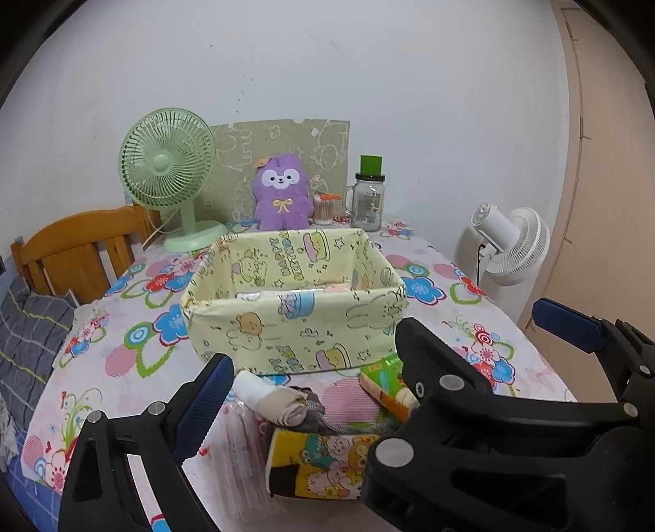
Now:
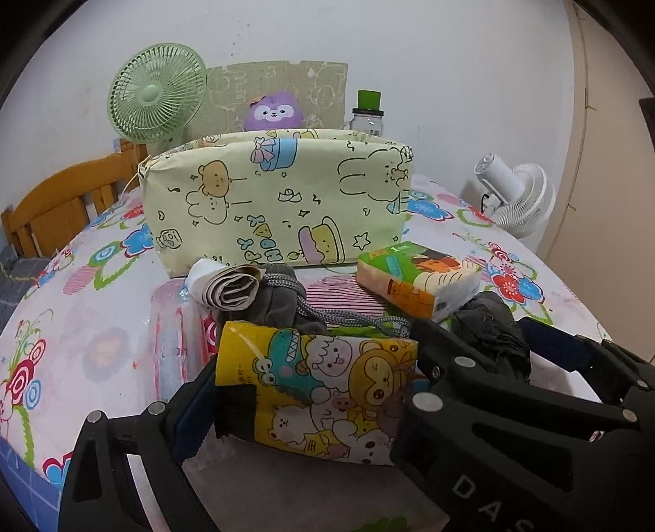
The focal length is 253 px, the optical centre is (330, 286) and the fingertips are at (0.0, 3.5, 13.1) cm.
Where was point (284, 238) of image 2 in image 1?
[305, 358]
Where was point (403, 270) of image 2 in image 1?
[390, 386]
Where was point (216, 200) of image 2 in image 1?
[251, 336]
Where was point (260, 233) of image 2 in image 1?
[286, 356]
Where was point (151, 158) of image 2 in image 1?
[192, 301]
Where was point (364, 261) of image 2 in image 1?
[365, 373]
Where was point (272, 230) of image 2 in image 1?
[295, 353]
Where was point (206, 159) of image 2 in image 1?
[241, 310]
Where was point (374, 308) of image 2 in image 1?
[370, 405]
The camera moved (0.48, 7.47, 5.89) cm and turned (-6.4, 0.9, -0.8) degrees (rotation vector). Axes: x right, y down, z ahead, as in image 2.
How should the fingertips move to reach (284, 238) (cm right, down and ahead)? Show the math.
Same point in image 1: (305, 358)
Lens distortion: small
With the camera's turn undone = (305, 358) rotated by (6.4, -0.9, 0.8) degrees = (301, 328)
Parallax in y = 328 − 238 = 90 px
Pixels from centre = 328 − 286 = 42 px
Depth = (focal length × move down − pixels from centre × move ahead) ÷ parallax = (253 × 7.47 − 42 × 5.89) ÷ 90 = (1889.91 − 247.38) ÷ 90 = 1642.53 ÷ 90 = 18.3 cm
Right of the camera = (x − centre x) × depth ÷ focal length = (284 − 330) × 18.3 ÷ 253 = -3.3 cm
Down from the camera = (y − centre y) × depth ÷ focal length = (238 − 286) × 18.3 ÷ 253 = -3.5 cm
Offset = (right, down, depth) − fingertips = (-3.3, -3.5, 18.3) − (0.0, 3.5, 13.1) = (-3.3, -7.0, 5.2) cm
Is that point where the fingertips would close? no
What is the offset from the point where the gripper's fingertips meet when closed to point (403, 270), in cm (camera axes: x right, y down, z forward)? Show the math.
Same point in image 1: (390, 386)
Lens distortion: too large to triangulate
Depth by eye ≈ 14.7 cm
Right of the camera ≈ 4.4 cm
Down from the camera ≈ -0.9 cm
Offset = (right, down, depth) − fingertips = (4.4, -0.9, 14.7) − (0.0, 3.5, 13.1) = (4.4, -4.4, 1.6) cm
Is that point where the fingertips would close? no
